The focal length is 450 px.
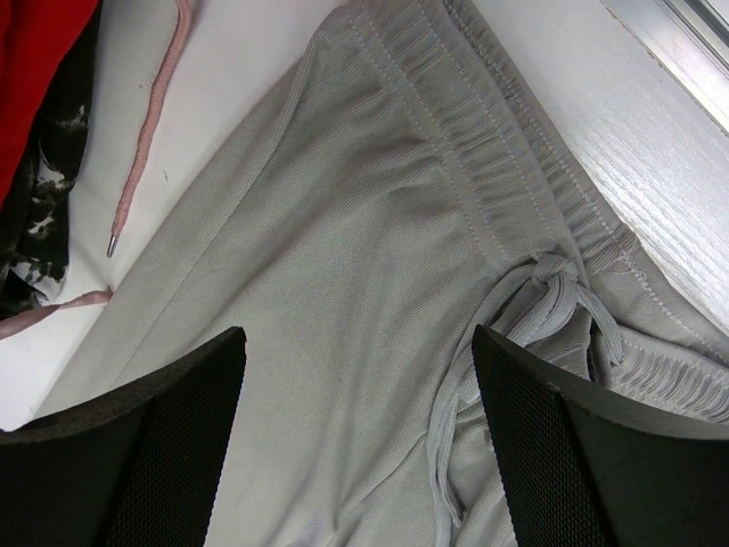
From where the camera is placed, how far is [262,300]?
23.7cm

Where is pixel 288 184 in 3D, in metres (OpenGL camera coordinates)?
(-0.035, 0.043, -0.211)

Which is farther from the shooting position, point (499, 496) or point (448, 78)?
point (499, 496)

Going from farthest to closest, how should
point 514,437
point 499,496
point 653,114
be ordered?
point 499,496 > point 653,114 > point 514,437

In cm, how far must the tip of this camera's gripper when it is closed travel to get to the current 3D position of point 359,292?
7.0

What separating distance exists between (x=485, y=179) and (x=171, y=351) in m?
0.209

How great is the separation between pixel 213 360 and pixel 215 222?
12.9cm

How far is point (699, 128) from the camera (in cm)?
16.0

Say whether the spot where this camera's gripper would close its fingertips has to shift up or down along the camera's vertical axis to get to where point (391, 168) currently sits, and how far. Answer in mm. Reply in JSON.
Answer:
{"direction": "up", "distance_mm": 66}

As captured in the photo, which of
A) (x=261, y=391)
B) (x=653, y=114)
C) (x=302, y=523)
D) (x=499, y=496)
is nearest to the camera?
(x=653, y=114)

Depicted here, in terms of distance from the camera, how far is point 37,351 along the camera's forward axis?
311 millimetres

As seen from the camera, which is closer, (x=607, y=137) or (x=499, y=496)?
(x=607, y=137)

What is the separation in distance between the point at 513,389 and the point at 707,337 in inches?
4.75

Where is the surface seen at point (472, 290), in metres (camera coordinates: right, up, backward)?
(0.048, -0.007, -0.197)

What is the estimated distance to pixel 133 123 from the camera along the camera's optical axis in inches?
8.76

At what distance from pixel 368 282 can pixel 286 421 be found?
0.358 feet

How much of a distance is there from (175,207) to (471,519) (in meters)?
0.234

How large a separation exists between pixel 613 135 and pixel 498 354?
0.105 m

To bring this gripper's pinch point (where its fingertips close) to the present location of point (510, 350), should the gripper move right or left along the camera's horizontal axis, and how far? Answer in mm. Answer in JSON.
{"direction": "right", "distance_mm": 42}

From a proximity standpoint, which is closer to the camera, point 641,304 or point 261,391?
point 641,304

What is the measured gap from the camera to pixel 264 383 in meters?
0.258

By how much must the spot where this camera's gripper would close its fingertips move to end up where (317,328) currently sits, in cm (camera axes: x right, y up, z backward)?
(-2.2, -0.8, -8.4)

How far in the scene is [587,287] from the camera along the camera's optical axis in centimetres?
18.0

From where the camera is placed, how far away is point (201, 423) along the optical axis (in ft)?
0.352

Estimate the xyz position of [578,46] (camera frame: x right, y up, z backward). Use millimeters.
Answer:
(79, 83, -161)

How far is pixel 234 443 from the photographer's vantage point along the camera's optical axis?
0.286 m

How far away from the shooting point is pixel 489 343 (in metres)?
0.131
